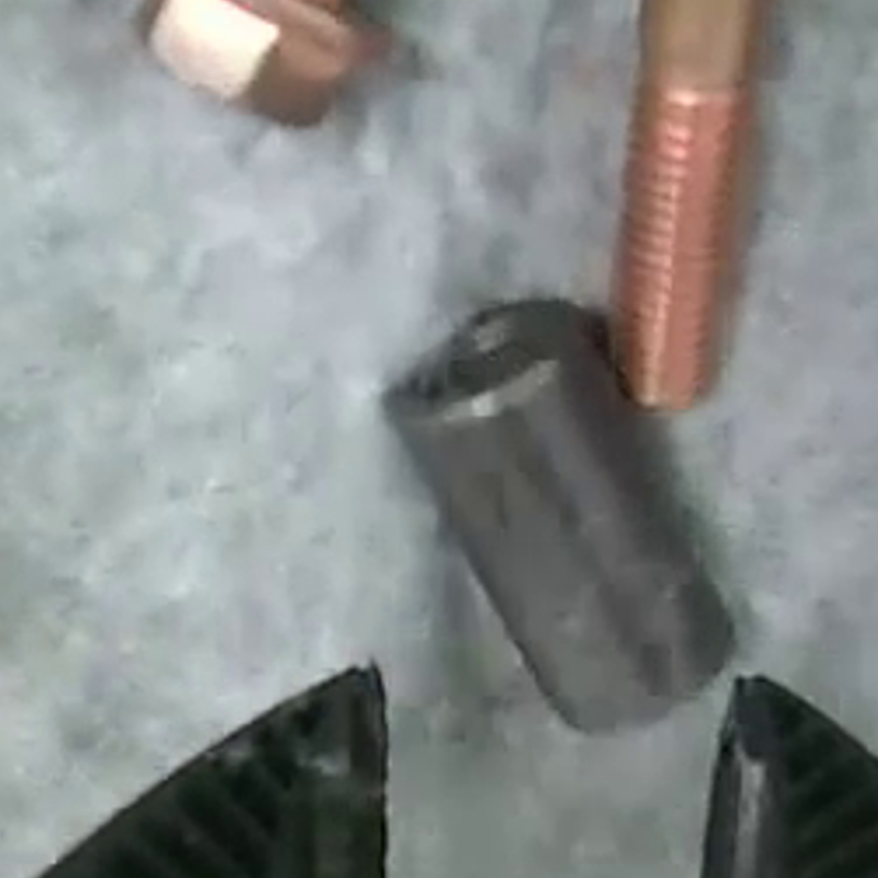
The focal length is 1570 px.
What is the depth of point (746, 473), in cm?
14.1
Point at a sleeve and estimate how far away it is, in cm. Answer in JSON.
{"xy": [557, 512], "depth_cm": 13.2}
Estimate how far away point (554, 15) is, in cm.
12.6
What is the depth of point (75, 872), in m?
0.102
